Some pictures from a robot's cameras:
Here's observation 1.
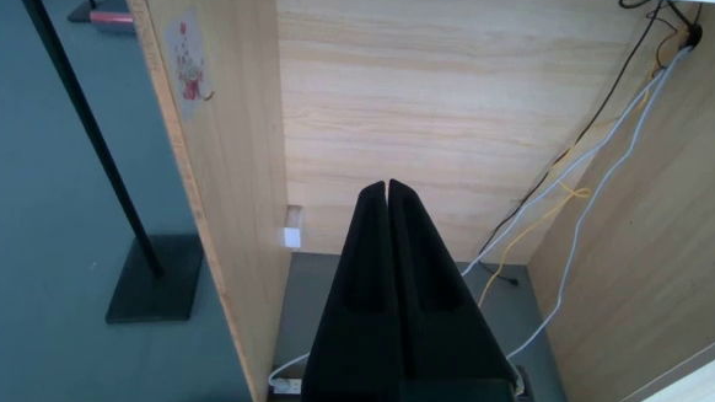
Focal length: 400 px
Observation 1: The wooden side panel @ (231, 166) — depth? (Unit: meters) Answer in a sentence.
I'd estimate 0.533 meters.
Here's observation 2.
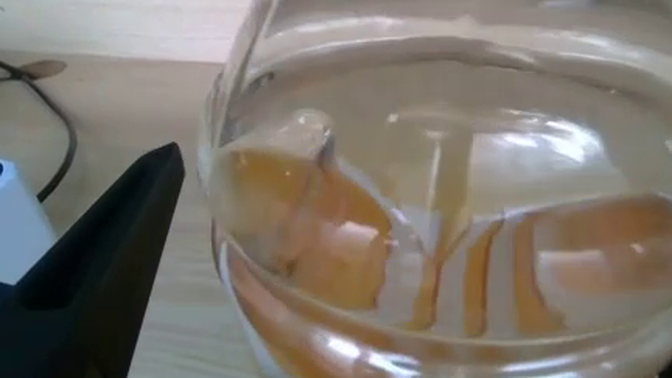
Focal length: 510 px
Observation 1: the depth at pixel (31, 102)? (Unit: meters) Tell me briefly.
Maybe 1.554 meters.
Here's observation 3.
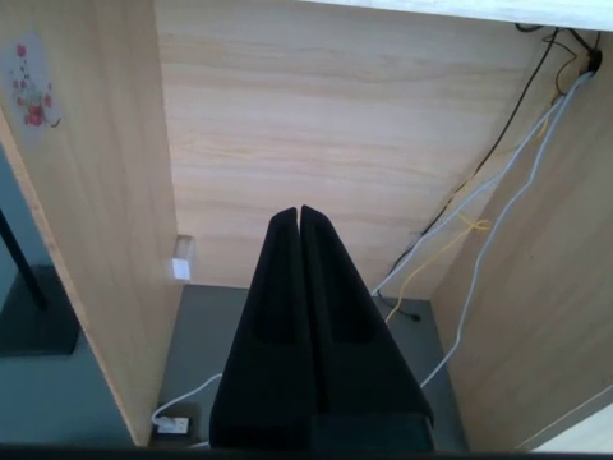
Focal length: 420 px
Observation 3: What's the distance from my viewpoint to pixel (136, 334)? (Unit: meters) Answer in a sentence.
I'd say 0.758 meters.
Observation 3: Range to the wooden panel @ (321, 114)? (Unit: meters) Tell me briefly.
Looks like 0.863 meters.
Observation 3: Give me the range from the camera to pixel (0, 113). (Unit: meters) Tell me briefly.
Roughly 0.320 meters from the viewpoint.
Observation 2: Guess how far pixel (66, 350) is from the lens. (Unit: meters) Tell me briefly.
Approximately 0.072 meters.
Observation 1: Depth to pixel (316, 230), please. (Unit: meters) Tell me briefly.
Roughly 1.187 meters.
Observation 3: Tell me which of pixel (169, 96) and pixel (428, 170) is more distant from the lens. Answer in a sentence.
I think pixel (428, 170).
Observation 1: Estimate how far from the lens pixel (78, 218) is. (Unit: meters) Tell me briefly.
Roughly 1.241 meters from the viewpoint.
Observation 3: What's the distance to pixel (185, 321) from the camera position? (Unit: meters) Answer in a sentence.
The camera is 1.141 meters from pixel (185, 321).
